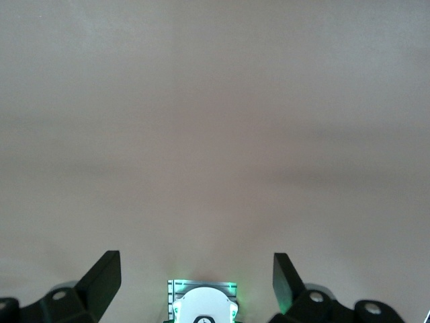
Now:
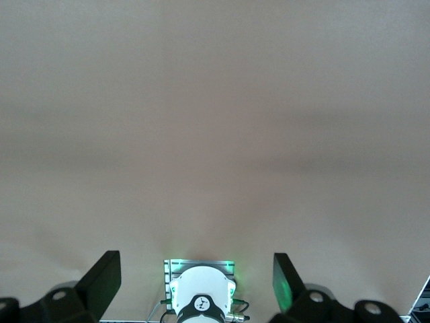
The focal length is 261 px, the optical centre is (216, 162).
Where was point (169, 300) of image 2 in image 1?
[172, 321]
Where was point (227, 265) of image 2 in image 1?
[230, 287]
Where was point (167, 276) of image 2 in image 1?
[170, 296]
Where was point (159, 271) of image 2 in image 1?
[163, 291]
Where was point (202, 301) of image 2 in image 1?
[204, 322]
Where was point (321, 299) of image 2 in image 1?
on the gripper
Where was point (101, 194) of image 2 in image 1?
[110, 214]
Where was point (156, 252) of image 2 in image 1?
[161, 272]
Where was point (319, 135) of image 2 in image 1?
[319, 161]
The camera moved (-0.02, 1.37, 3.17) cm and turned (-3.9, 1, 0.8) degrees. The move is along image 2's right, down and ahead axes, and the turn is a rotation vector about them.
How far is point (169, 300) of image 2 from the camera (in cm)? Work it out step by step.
Match in image 1: (172, 321)
Lens distortion: small
Without the rotation = (172, 321) rotated by (3.9, -1, -0.8) degrees = (171, 299)
Disparity in x = 171 - 169 = 2 px, too small to triangulate
Depth ≈ 77.3 cm
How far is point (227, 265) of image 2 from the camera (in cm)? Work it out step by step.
Match in image 1: (230, 287)
Lens distortion: small
Without the rotation = (230, 287) rotated by (3.9, -1, -0.8) degrees = (227, 266)
Disparity in y = 266 - 265 = 1 px, too small to triangulate
Depth ≈ 72.7 cm
